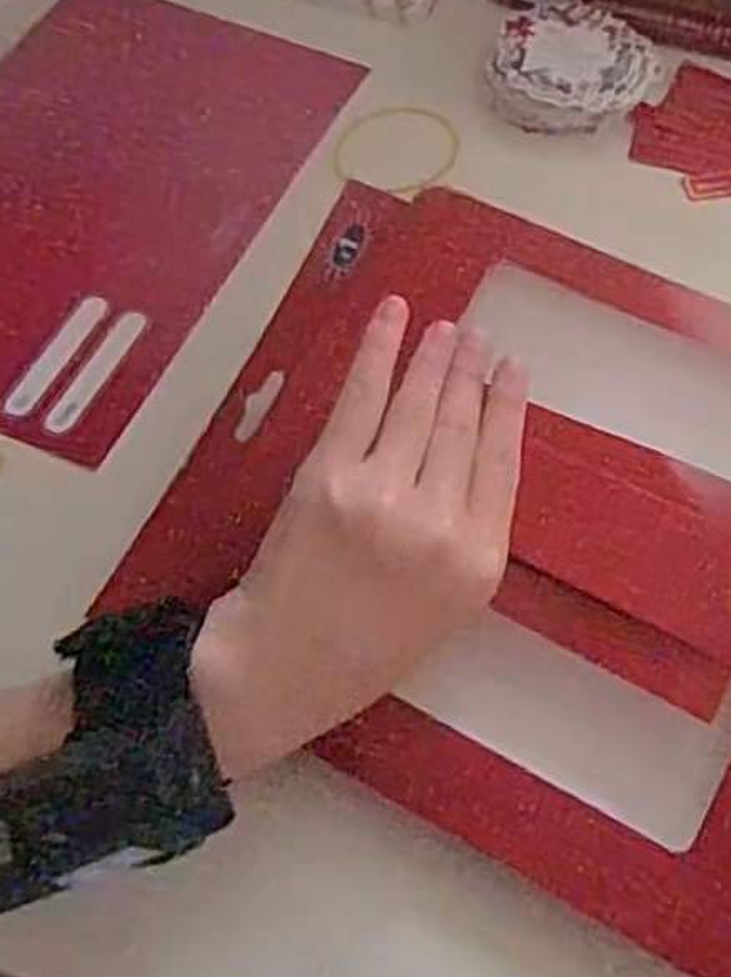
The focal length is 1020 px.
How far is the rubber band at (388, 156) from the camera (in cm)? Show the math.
Edge pixels: (331, 150), (459, 150)
Actual span ≈ 6.3 cm
Span in the image = 459 − 331 = 128 px
Depth = focal length × actual span / span in the image = 1020 × 6.3 / 128 = 50.2 cm
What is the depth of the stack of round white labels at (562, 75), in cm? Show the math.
Edge pixels: (485, 68), (660, 66)
Actual span ≈ 8.9 cm
Span in the image = √((660 − 485)² + (68 − 66)²) = 175 px
Depth = focal length × actual span / span in the image = 1020 × 8.9 / 175 = 51.9 cm
